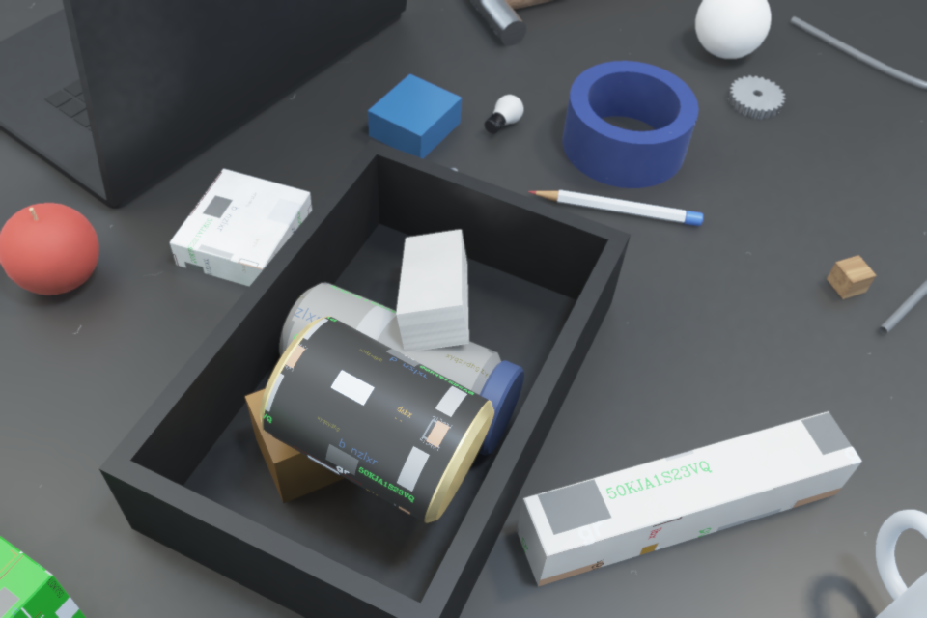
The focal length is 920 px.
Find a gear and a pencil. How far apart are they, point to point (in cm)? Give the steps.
Gear: pixel (756, 98), depth: about 82.1 cm
Pencil: pixel (623, 207), depth: about 73.1 cm
Difference in the image plane: about 17.2 cm
Depth difference = 82.1 - 73.1 = 9.0 cm
Total distance = sqrt(difference in the image plane^2 + depth difference^2) = sqrt(17.2^2 + 9.0^2) = 19.4 cm
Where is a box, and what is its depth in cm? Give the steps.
Position in the image: (239, 227)
Edges: (206, 273), (272, 182)
Apparent span = sqrt((272 - 206)^2 + (273 - 182)^2) = 112 px
True span: about 8.7 cm
Distance from the camera = focal length * true span / apparent span = 920 * 8.7 / 112 = 71.5 cm
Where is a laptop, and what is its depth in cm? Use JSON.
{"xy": [164, 78], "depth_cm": 65.7}
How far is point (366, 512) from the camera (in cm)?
56.5
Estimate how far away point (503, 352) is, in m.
0.644
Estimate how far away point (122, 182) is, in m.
0.695
